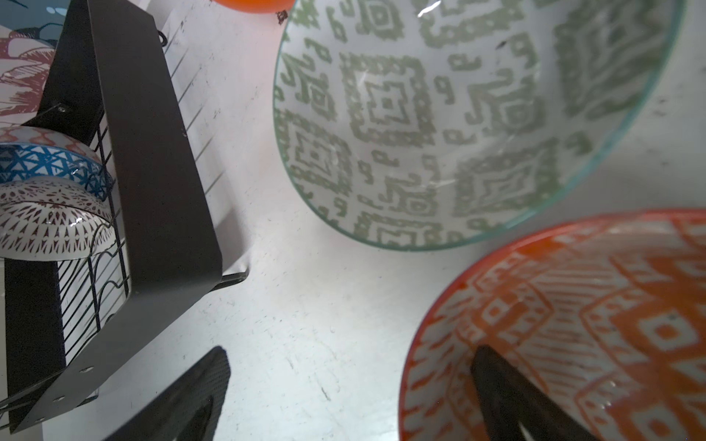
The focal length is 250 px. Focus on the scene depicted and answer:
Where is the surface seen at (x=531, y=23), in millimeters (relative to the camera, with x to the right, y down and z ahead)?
(67, -67, 91)

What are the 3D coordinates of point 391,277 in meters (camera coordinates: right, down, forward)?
(0.022, 0.031, 0.138)

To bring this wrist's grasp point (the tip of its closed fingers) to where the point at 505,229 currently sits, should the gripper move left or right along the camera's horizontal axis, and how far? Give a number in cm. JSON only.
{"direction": "right", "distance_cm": 4.0}

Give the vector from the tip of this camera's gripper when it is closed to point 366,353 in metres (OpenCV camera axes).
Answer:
(0.008, 0.023, 0.049)

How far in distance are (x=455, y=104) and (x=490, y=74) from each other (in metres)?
0.017

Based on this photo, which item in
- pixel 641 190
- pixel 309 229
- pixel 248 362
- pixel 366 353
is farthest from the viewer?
pixel 248 362

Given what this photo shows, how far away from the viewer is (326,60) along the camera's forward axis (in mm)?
118

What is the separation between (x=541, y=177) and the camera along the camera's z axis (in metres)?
0.068

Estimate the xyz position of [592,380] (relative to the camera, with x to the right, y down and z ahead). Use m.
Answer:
(0.086, 0.054, 0.088)

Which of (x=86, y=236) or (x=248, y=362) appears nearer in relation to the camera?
(x=248, y=362)

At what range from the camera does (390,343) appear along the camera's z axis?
137mm

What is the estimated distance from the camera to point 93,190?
0.972 feet

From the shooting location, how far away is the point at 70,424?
40.3cm

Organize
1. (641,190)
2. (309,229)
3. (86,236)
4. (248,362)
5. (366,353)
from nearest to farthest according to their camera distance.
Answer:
(641,190)
(366,353)
(309,229)
(248,362)
(86,236)

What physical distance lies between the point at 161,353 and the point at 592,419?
34.4cm

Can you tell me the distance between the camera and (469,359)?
0.098m

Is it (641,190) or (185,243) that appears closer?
(641,190)

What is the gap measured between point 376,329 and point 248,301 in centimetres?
11.2

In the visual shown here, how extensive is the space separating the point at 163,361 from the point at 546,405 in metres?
0.331

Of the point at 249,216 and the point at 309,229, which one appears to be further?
the point at 249,216

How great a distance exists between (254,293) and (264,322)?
0.072 ft

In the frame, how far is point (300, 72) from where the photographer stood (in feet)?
0.370

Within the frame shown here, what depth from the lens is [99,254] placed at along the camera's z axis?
314mm

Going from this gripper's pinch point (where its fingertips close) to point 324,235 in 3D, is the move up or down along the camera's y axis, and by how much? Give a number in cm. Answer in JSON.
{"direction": "up", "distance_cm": 4.0}

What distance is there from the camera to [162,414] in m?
0.064

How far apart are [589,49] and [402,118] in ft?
0.232

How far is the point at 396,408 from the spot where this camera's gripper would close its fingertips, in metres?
0.064
